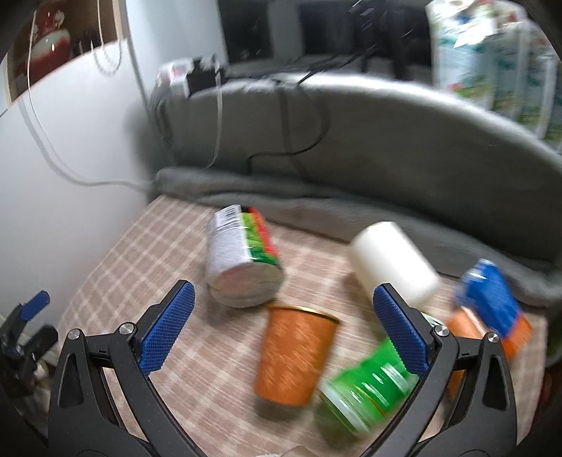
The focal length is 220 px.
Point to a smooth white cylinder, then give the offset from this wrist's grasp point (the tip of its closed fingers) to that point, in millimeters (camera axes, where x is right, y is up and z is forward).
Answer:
(393, 260), offset (105, 1, 55)

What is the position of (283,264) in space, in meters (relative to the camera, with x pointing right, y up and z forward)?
(0.003, -0.055, 0.283)

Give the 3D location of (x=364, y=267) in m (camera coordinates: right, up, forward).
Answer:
(0.083, -0.044, 0.202)

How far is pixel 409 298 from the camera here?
16.0 cm

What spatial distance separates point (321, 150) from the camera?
0.267 m

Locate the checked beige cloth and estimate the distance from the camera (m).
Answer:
(140, 266), 0.301 m

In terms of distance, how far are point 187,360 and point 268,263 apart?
15.5 cm

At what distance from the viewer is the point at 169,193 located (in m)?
0.426

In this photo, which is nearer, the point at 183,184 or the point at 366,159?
the point at 366,159

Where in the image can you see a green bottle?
[369,390]

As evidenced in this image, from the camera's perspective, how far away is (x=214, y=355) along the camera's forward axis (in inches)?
7.96

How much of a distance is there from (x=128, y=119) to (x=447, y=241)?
2.060 ft

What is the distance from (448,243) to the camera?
20.9 cm

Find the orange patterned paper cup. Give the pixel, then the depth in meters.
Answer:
(295, 355), 0.146 meters

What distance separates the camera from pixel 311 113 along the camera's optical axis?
0.777ft

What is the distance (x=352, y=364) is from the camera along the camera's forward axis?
0.597 feet

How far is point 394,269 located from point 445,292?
0.122 meters

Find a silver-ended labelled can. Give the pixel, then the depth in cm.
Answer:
(242, 260), 19.2 cm

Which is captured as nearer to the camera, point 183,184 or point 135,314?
point 135,314

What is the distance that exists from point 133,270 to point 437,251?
0.451 m

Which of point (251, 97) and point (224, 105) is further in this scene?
point (224, 105)

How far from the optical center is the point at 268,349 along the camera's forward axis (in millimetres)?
158
